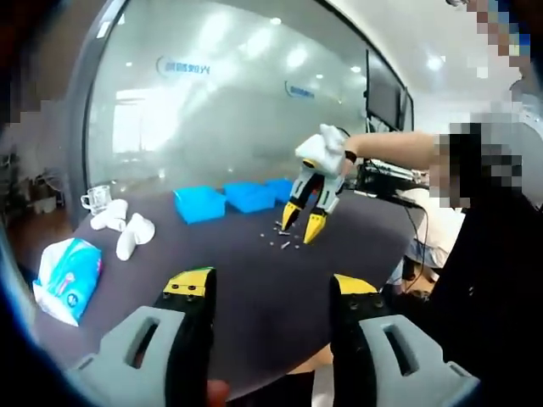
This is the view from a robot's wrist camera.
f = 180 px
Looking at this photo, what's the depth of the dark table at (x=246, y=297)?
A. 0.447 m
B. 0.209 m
B
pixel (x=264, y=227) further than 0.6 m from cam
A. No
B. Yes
A
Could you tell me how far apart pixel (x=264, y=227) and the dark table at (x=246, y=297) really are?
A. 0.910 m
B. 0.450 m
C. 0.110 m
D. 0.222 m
D
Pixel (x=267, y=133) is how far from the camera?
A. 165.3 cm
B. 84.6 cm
B
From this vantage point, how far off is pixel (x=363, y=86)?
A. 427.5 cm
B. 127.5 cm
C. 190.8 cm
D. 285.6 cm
B
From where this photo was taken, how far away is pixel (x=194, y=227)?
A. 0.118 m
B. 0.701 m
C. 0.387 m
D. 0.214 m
C
